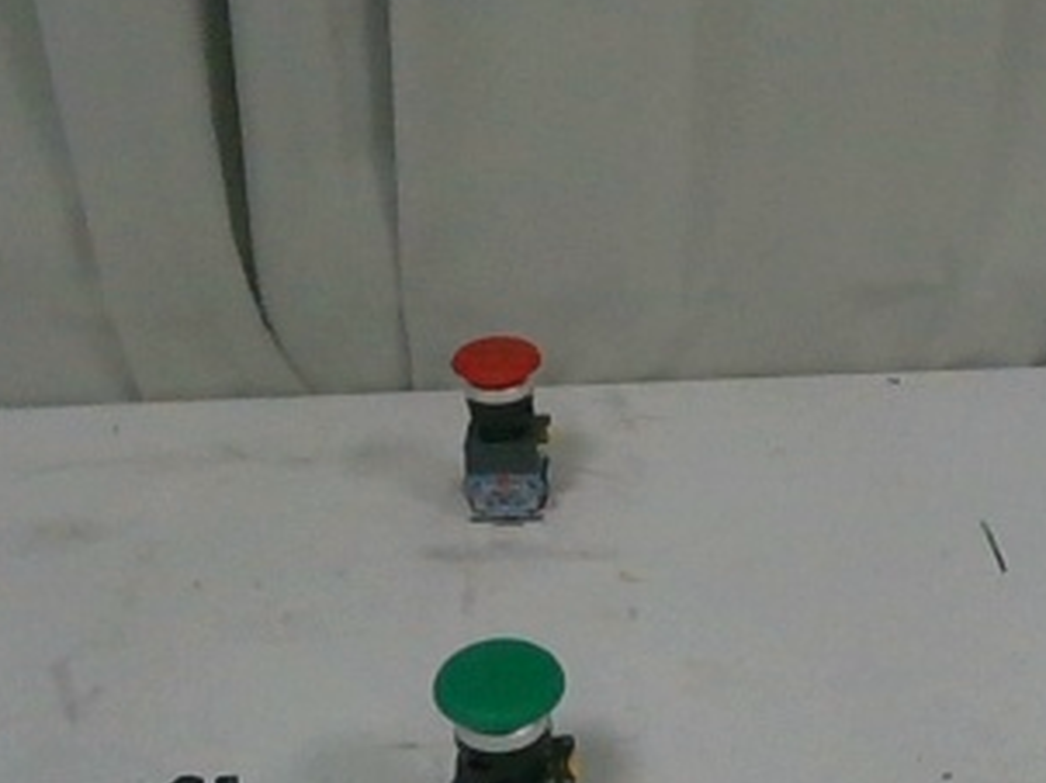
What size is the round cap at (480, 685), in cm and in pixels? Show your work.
True span ≈ 3.7 cm
Edge pixels: (434, 685), (562, 685)
Span in the image = 562 - 434 = 128 px
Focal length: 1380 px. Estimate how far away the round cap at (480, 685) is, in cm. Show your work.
Distance from the camera = focal length × true span / span in the image = 1380 × 3.7 / 128 = 39.9 cm
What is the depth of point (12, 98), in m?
0.612
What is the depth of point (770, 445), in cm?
66.3
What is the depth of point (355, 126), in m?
0.618
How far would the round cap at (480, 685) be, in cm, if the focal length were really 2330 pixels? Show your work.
Distance from the camera = focal length × true span / span in the image = 2330 × 3.7 / 128 = 67.4 cm
